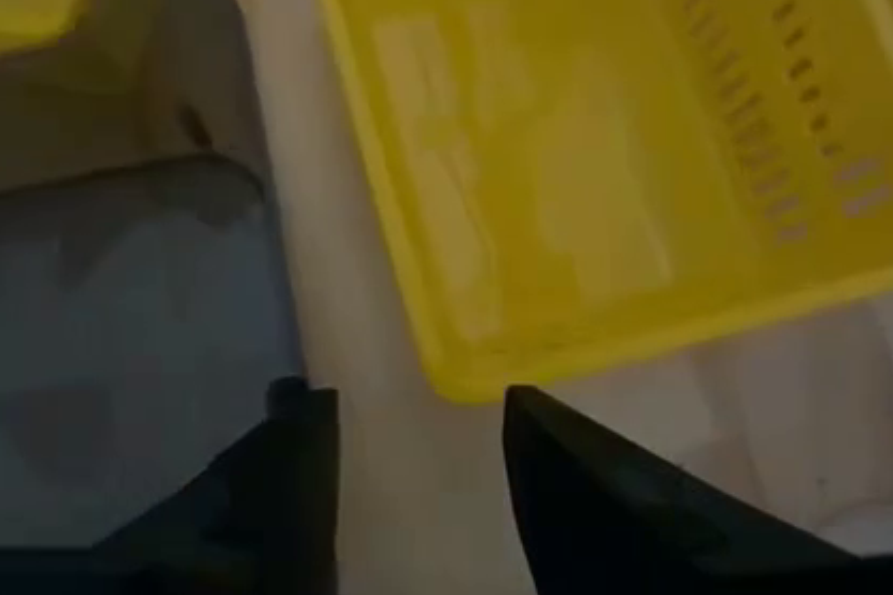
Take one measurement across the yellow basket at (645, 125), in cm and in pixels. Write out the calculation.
True size: about 11.5 cm
Opposite edges: (364, 164), (878, 22)
Size in the image = sqrt((878 - 364)^2 + (164 - 22)^2) = 533 px
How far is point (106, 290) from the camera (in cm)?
19.5
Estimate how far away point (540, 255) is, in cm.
19.3
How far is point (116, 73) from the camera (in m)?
0.205
